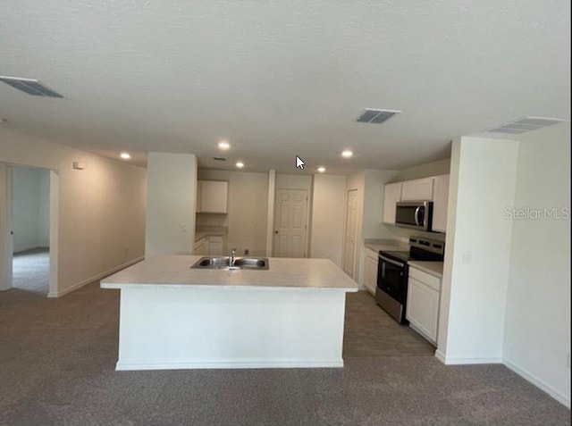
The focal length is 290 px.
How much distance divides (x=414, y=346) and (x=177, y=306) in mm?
2512

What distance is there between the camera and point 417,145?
10.4ft

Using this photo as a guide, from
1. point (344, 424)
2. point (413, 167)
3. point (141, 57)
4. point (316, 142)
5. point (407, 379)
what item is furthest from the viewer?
point (413, 167)

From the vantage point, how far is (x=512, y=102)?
6.09 feet

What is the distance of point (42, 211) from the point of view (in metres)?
7.99

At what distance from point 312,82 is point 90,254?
4.89 meters

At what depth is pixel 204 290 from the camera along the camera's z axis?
2.63 meters

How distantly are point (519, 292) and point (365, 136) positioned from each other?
2.00 m

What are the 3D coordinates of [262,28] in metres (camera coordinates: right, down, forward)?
(-0.10, -0.80, 1.25)

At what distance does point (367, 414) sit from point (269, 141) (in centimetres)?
269

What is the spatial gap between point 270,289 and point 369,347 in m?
1.45

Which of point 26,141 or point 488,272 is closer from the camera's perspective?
point 488,272

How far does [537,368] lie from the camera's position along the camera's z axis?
2.25 metres

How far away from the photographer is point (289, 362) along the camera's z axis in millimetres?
2689

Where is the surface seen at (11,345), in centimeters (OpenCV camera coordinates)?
(-268, 129, 283)

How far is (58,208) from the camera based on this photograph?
409 centimetres

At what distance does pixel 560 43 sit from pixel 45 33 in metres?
2.26

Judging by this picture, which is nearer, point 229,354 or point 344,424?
point 344,424

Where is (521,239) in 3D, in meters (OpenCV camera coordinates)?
(2.03, 0.23, 2.51)

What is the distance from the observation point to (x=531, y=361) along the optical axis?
2330 millimetres

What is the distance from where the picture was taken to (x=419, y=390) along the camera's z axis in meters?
2.39

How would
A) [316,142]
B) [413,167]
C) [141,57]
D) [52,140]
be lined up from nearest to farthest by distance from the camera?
[141,57] → [316,142] → [52,140] → [413,167]

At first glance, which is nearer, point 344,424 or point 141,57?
point 141,57
